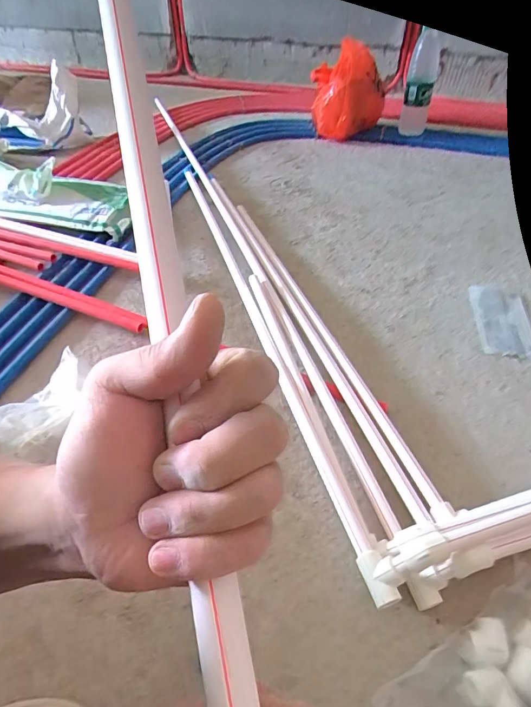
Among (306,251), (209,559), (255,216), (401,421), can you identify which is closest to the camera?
(209,559)

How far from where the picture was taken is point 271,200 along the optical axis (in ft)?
3.926

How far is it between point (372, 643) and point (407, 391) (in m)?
0.384

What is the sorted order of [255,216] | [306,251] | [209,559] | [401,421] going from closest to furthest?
1. [209,559]
2. [401,421]
3. [306,251]
4. [255,216]

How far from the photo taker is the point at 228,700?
15.8 centimetres

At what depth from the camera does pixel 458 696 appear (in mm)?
425

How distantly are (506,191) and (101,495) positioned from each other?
138.0 centimetres

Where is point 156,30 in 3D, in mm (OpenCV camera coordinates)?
(-523, -1551, 2010)

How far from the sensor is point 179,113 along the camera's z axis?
1754mm

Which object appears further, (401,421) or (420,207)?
(420,207)

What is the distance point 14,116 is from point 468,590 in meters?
1.624

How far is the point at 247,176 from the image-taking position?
1.318 m

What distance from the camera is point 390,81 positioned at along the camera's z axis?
1.942 metres

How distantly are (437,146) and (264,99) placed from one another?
0.788 metres

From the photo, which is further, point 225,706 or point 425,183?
point 425,183

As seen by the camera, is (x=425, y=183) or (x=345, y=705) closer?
(x=345, y=705)

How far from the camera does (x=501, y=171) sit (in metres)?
1.292

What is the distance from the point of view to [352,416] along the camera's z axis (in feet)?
2.192

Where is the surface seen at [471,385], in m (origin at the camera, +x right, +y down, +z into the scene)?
(0.357, 0.056, 0.718)

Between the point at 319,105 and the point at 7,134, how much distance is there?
1.032 metres

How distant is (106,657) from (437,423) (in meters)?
0.545

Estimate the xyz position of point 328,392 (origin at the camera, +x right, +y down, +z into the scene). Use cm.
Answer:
(10.5, 6.7, 69.2)

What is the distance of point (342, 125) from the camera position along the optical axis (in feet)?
4.846
